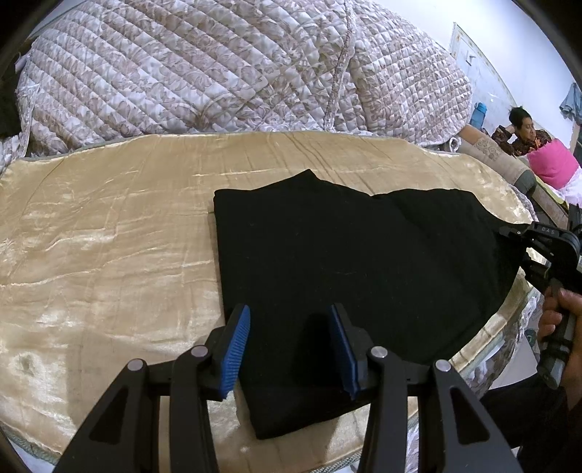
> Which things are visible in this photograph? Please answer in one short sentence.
A black cloth lies on a shiny golden bed cover, with a quilted blanket, a bright pink item, a person in the background, a hand holding a black device, and dark gripper jaws also in view.
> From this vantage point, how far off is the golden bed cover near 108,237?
15.6 cm
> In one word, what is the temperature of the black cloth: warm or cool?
Indeterminable
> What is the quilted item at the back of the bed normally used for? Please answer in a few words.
Keeping a person warm in bed.
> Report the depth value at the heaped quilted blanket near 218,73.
31.8 cm
